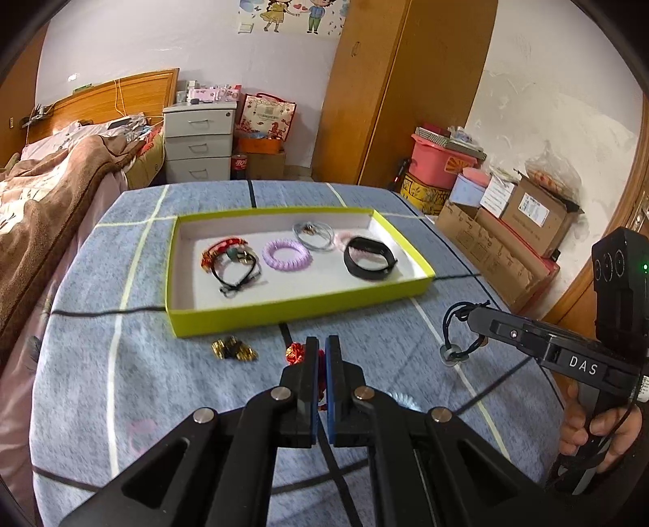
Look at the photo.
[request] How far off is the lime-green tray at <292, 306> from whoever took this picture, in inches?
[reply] 8.0 in or so.
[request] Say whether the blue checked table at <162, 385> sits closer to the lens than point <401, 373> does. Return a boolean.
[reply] true
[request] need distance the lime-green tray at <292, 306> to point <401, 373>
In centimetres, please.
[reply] approx 11.3 cm
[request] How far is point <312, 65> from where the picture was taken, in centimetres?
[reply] It's roughly 125.7 cm from the lens.
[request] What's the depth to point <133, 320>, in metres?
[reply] That's 0.177 m.
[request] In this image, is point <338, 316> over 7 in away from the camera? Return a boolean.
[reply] true
